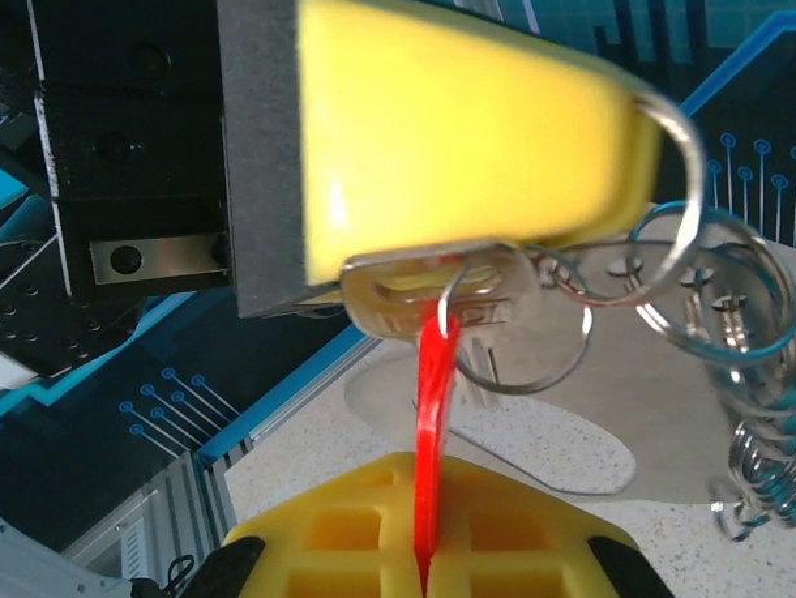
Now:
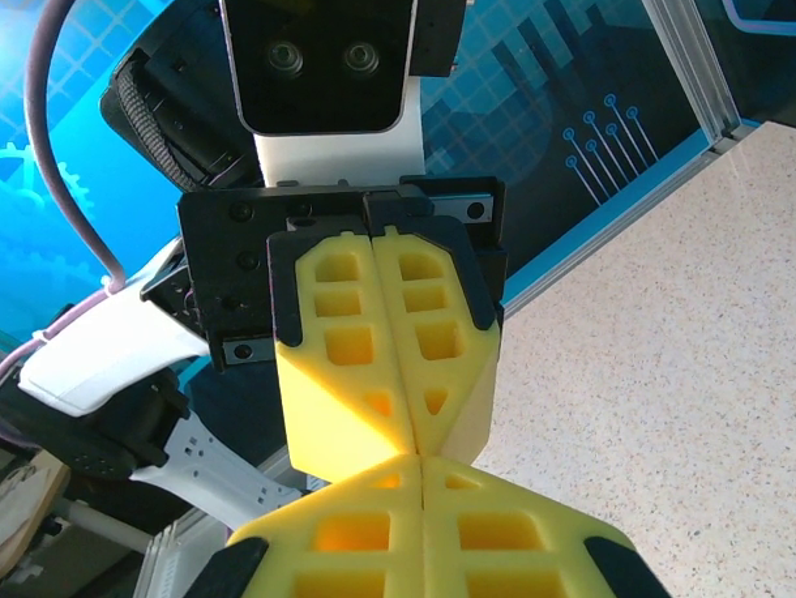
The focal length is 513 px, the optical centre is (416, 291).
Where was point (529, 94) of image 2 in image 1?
hidden
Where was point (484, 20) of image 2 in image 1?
hidden
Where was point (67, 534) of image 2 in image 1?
out of view
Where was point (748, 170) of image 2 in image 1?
hidden
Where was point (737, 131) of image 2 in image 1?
hidden
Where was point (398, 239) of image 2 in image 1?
moved
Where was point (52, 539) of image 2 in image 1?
out of view
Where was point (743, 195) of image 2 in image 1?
hidden
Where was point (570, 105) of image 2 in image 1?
hidden
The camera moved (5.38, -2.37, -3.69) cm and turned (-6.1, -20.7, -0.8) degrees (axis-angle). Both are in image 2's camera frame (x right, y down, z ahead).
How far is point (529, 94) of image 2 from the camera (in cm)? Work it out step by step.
Match in image 1: hidden, so can't triangulate
Estimated depth ≈ 71.9 cm
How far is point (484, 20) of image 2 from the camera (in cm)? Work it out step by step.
Match in image 1: hidden, so can't triangulate
Estimated depth ≈ 66.1 cm
